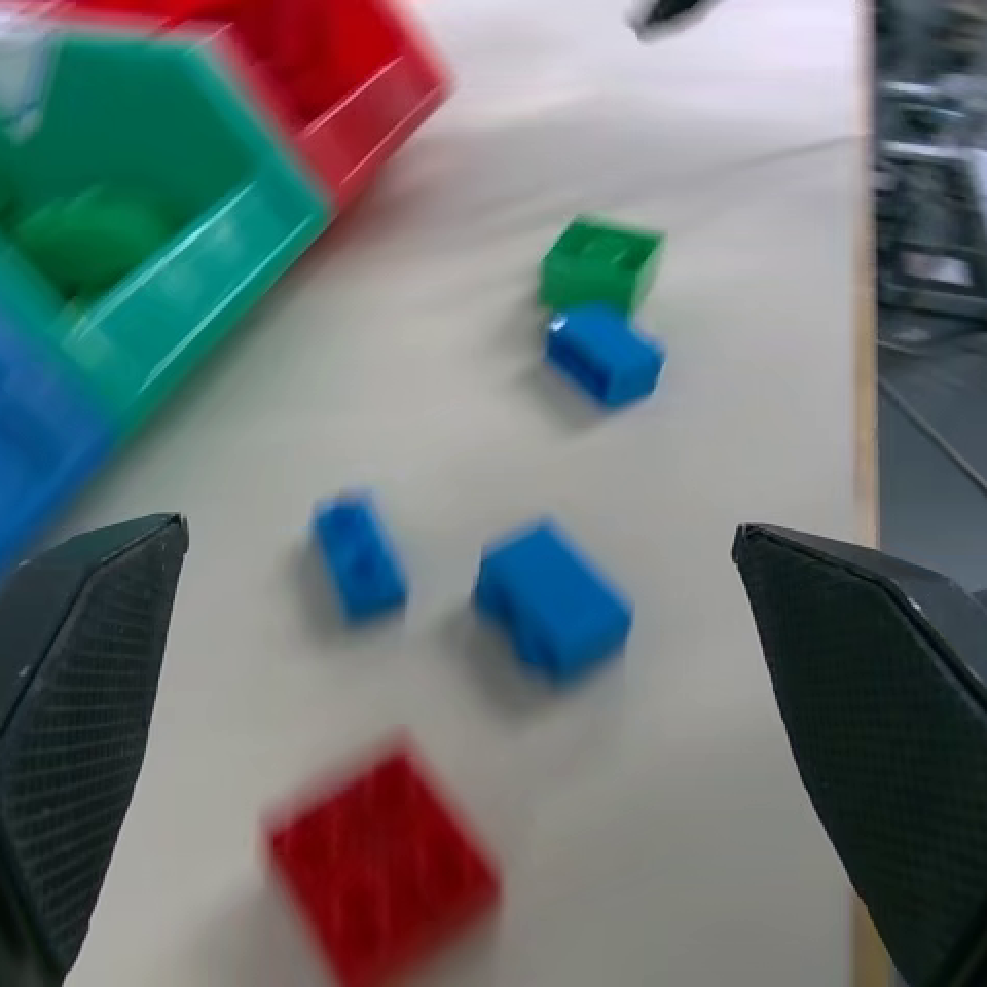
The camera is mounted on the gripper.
For someone facing the camera, would it be right to tell them the red block at 385,872 is on their left compared to the blue block at 558,607?
no

Seen from the reverse side of a transparent slide of this photo, which side of the blue block at 558,607 is the red block at 385,872 on: left or right?
right

Would the red block at 385,872 have a smaller row number than the blue block at 558,607 in an image array where row 0 is the top?
no

